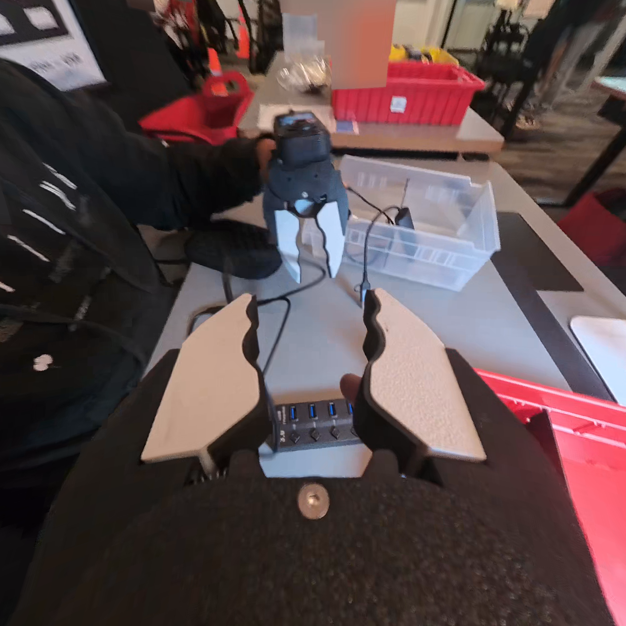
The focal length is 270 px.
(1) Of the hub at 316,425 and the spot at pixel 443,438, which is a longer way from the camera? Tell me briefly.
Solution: The hub at 316,425 is deeper.
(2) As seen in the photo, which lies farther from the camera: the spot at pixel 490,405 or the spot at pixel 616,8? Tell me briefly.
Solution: That would be the spot at pixel 616,8.
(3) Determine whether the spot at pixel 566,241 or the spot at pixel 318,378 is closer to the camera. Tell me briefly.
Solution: The spot at pixel 318,378 is closer.
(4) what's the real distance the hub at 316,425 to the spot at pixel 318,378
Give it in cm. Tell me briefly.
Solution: Roughly 6.9 centimetres.
